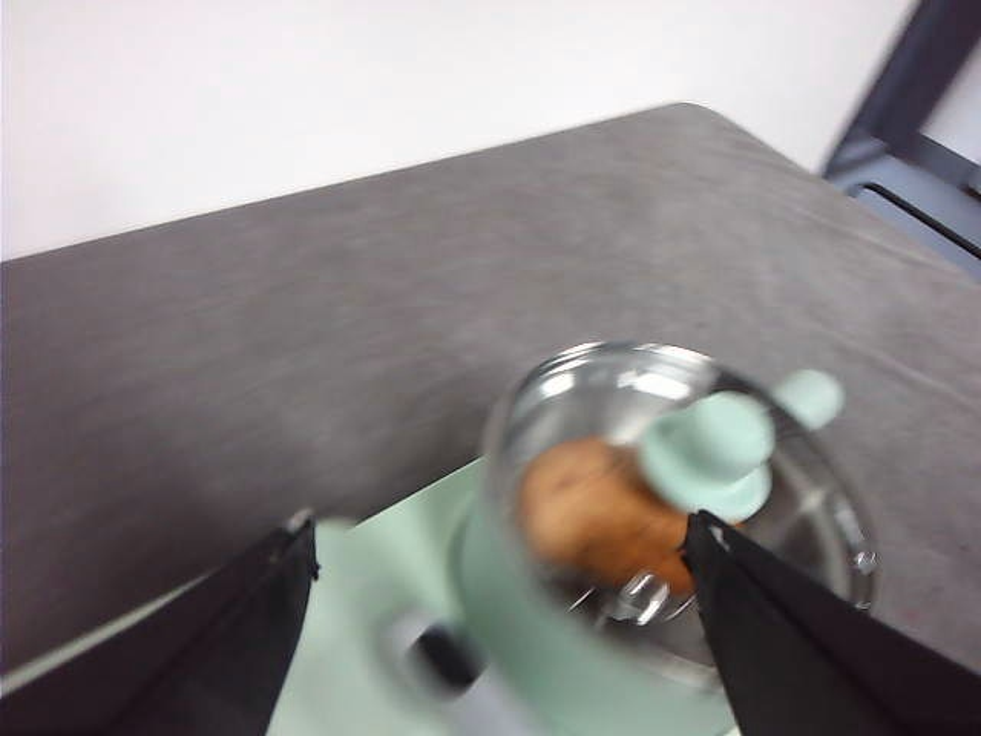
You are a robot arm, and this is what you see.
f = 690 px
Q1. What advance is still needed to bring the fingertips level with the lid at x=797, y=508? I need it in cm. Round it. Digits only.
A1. 17

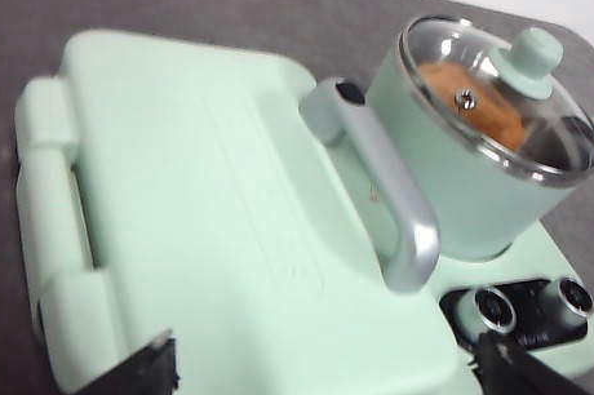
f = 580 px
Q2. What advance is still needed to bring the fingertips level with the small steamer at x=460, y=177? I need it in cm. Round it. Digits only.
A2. 23

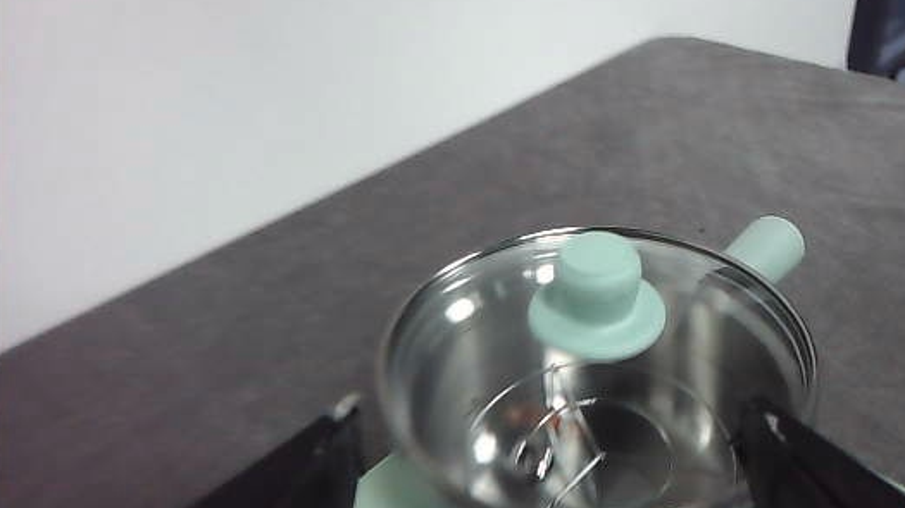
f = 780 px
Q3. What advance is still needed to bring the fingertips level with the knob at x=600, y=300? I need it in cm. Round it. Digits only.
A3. 13

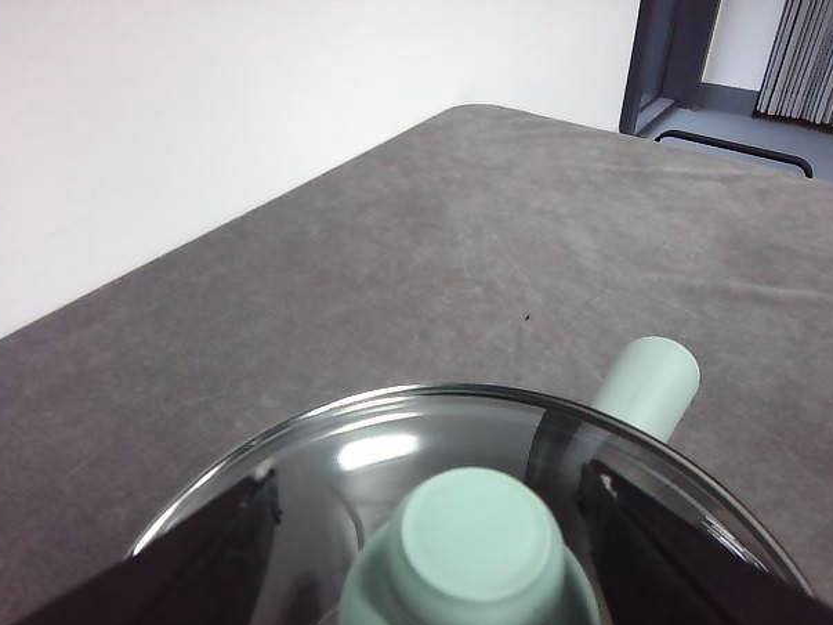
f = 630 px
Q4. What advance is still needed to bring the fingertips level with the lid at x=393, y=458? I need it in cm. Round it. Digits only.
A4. 6

